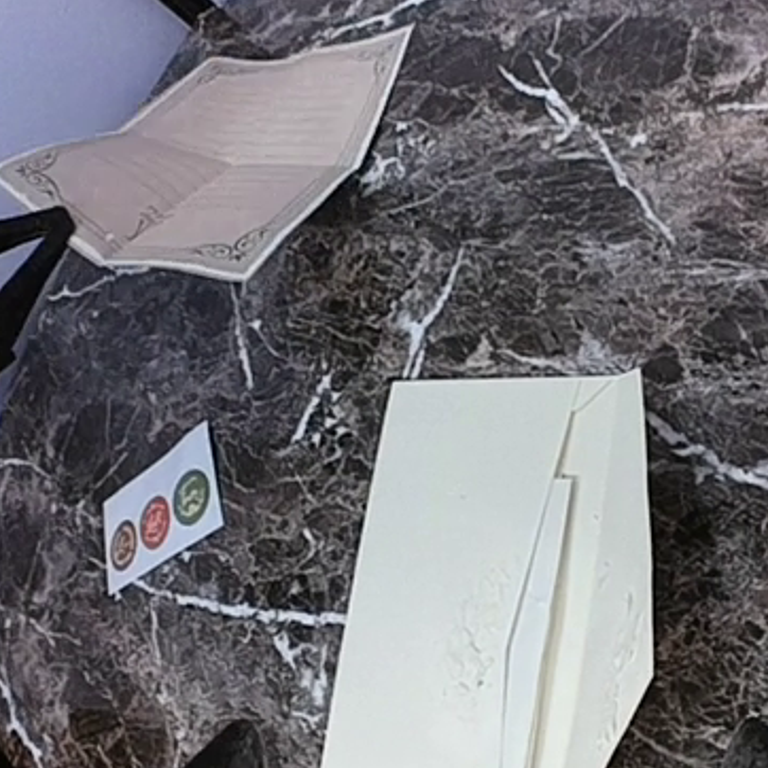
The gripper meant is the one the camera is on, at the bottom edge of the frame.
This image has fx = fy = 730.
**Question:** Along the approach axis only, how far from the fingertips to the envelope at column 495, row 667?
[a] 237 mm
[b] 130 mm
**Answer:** [b] 130 mm

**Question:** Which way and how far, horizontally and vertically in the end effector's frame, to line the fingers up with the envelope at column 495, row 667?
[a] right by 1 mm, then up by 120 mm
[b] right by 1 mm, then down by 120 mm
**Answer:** [b] right by 1 mm, then down by 120 mm

